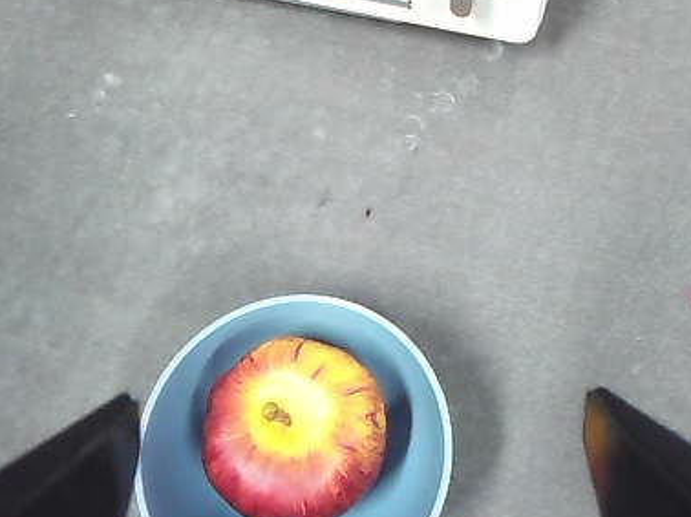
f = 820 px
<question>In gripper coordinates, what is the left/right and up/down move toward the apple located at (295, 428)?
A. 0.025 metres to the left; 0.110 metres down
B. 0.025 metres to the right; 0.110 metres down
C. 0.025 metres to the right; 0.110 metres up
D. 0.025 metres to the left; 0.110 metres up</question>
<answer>A.</answer>
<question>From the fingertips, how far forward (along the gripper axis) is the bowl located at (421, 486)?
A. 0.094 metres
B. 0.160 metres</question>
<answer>B.</answer>
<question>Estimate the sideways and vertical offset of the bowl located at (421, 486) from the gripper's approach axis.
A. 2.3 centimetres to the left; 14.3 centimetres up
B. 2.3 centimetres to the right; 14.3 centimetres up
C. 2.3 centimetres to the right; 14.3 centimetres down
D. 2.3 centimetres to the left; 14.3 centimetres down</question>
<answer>C.</answer>
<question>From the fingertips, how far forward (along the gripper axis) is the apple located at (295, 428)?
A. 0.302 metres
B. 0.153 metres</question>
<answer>B.</answer>
